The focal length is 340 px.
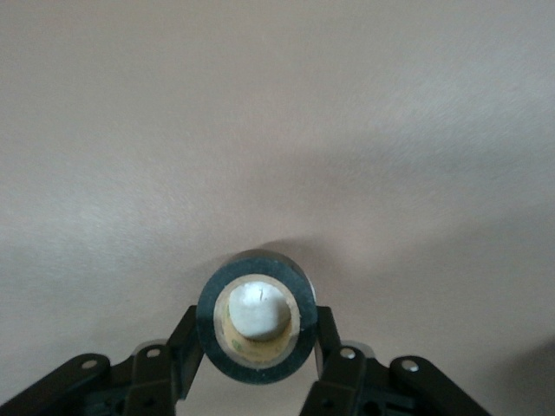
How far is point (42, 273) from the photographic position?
0.176m

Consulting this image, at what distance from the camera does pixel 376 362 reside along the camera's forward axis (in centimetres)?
12.1

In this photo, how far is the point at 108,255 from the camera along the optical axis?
6.86 inches

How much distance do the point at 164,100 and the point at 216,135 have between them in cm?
3.2

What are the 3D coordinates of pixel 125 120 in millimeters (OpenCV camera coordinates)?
(-79, -47, 171)

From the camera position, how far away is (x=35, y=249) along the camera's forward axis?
17.5 centimetres

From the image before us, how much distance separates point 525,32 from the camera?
0.541ft

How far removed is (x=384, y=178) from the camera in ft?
0.555

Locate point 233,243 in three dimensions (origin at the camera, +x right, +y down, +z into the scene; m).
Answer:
(-0.024, 0.016, 0.172)

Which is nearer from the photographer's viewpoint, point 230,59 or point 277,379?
point 277,379

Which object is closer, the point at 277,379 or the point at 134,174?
the point at 277,379

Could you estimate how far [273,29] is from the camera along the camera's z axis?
0.550 feet

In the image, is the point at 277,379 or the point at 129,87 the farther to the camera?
the point at 129,87

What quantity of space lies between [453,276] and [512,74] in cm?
10.5

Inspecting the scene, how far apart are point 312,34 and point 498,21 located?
92 mm

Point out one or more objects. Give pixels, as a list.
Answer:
- black ring (256, 328)

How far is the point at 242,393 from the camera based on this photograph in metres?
0.176

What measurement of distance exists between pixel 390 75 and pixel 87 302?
196 millimetres
